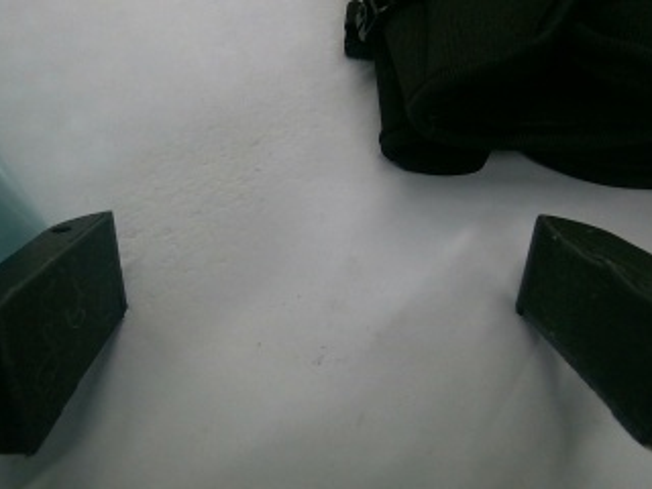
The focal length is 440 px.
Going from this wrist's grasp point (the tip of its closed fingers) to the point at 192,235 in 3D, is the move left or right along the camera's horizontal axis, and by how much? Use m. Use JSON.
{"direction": "left", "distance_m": 0.033}

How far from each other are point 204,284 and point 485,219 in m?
0.071

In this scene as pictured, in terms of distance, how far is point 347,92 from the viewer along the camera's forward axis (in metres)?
0.127

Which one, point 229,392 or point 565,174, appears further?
point 565,174

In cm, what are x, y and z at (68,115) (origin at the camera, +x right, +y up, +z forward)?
(-7.0, 3.5, 11.4)

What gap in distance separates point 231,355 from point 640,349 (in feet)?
0.232

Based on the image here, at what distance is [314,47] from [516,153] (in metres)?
0.065

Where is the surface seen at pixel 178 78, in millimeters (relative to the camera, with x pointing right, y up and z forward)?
(-42, 47, 123)

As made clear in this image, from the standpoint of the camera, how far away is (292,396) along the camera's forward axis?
9.1 centimetres

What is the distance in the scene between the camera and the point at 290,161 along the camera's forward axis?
4.52 inches

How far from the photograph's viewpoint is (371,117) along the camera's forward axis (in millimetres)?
124

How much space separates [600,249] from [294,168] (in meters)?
0.069

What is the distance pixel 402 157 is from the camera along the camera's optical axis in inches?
4.57

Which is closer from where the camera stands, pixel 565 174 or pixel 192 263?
pixel 192 263

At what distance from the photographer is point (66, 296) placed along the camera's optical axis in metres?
0.069

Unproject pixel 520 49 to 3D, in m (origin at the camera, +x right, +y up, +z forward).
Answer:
(0.036, 0.036, 0.084)

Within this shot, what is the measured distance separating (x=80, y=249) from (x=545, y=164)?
114mm

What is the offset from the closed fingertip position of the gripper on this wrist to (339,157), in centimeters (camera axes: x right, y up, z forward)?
(0.2, 2.5, 0.5)

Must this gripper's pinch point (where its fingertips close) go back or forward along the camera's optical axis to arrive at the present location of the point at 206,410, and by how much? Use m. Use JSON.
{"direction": "back", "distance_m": 0.024}

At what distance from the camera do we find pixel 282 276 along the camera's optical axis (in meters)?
0.101

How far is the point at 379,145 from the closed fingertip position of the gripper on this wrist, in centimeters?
3.2

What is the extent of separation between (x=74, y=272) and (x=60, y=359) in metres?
0.014

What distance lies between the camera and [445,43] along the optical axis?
3.48 inches

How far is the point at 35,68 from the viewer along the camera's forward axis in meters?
0.120

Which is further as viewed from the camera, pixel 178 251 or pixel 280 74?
pixel 280 74
